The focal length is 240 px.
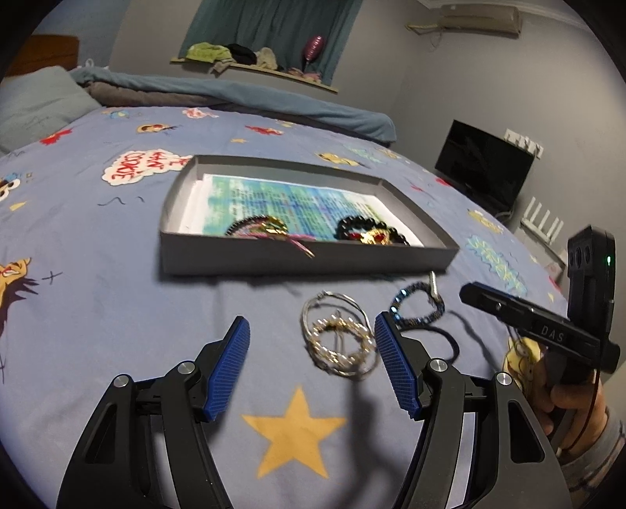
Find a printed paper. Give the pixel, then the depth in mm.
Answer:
(274, 208), 269 mm

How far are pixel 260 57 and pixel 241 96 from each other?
1486 mm

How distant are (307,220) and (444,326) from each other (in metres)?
0.177

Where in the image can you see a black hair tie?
[447, 345]

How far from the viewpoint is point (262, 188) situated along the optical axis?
0.302 meters

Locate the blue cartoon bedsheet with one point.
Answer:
(98, 313)

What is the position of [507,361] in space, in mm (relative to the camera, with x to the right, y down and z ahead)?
(185, 100, 156)

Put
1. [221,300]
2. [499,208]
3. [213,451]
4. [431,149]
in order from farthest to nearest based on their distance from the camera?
[431,149] → [499,208] → [221,300] → [213,451]

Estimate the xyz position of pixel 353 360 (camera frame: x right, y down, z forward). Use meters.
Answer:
(0.024, 0.062, 0.132)

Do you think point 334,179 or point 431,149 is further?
point 431,149

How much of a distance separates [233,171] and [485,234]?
532mm

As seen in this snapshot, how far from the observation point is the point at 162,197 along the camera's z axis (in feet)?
0.736

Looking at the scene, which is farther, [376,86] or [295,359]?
[376,86]

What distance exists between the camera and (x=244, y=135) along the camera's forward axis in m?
0.563

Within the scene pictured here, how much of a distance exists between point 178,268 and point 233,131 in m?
0.572

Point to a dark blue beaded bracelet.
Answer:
(417,308)

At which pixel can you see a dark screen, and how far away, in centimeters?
(484,166), 121.8 centimeters

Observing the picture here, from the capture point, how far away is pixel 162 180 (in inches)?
9.98

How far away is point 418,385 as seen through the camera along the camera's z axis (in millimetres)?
66

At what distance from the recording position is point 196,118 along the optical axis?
24.76 inches

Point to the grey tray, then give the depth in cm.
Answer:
(251, 262), 16.3 cm

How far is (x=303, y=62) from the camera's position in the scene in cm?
216.3

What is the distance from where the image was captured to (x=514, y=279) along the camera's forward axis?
325mm
